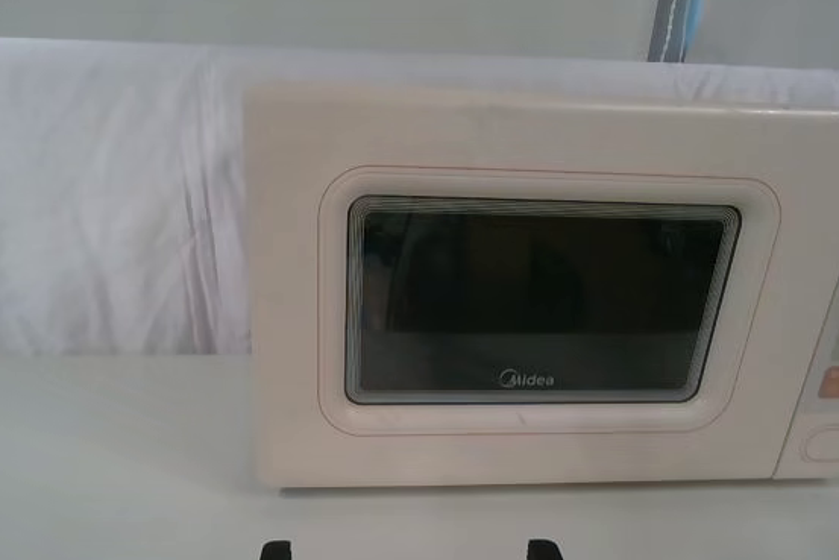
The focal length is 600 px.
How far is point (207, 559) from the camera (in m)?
0.352
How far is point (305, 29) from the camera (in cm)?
82.0
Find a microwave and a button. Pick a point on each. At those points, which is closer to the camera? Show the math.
Microwave: pixel (510, 286), depth ≈ 35.1 cm
Button: pixel (830, 445), depth ≈ 40.5 cm
Depths: 35.1 < 40.5
Closer: microwave
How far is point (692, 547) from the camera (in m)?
0.362
